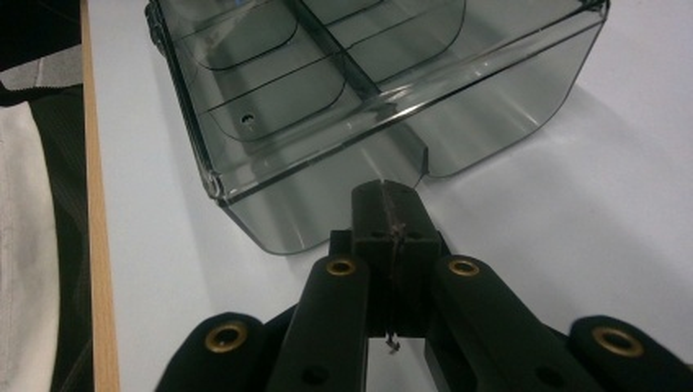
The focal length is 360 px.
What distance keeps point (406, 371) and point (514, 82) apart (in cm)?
9.1

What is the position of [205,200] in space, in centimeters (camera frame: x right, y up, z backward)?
(-6.0, -0.2, -15.1)

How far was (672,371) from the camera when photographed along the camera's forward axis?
48 mm

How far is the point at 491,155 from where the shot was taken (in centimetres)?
13.7

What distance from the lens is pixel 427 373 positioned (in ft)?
0.34

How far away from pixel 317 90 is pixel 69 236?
159 millimetres

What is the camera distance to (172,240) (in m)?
0.14

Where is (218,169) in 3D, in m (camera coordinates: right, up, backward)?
(-0.033, 0.007, -0.091)

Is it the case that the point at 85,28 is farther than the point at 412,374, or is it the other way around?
the point at 85,28

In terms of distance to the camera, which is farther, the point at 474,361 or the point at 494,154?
the point at 494,154

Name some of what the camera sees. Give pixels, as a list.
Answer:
- box [368,98]

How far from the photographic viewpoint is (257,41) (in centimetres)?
19.7

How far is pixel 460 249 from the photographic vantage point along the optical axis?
0.12 m

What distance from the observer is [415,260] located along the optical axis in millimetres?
74

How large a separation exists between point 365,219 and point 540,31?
0.07 meters

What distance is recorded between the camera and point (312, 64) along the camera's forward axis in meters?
0.18

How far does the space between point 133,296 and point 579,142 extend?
178mm

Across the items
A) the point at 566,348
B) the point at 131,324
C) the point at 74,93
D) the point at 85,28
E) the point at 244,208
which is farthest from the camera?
the point at 74,93
